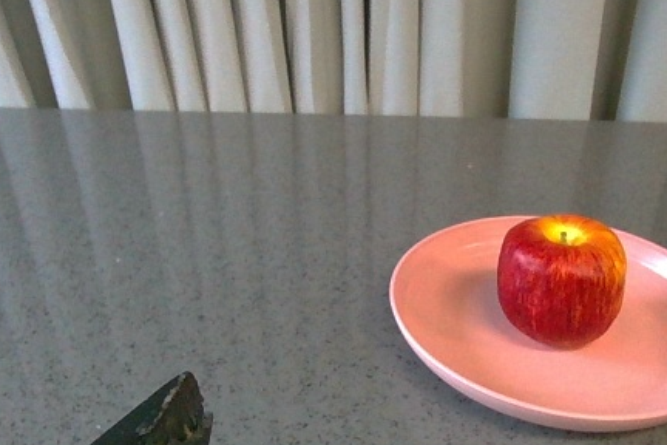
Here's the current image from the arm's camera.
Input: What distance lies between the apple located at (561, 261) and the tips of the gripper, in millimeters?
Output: 223 millimeters in a straight line.
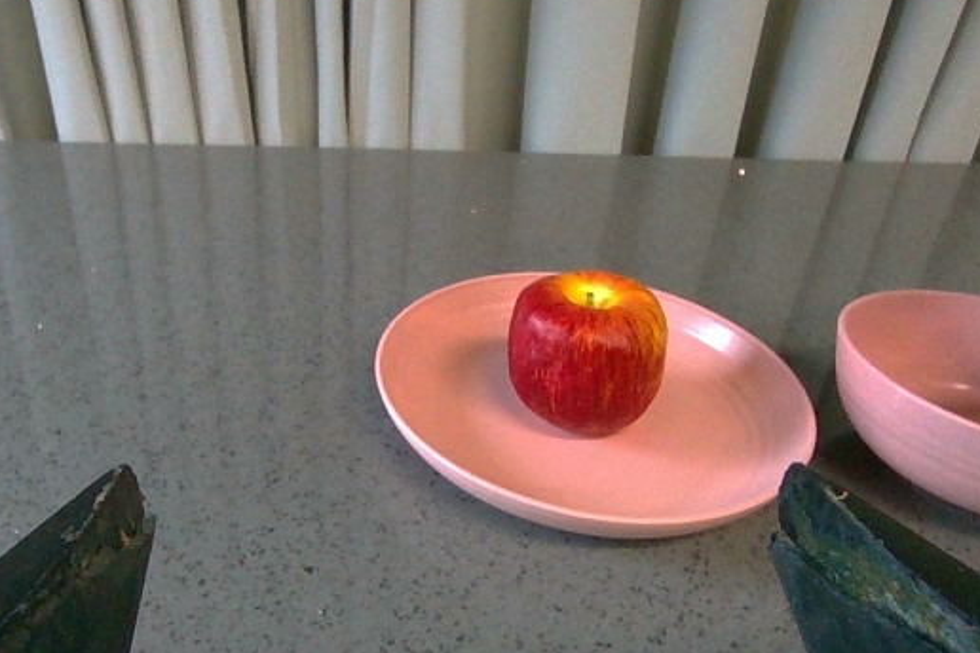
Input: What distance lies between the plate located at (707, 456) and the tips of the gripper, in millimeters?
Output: 271 millimeters in a straight line.
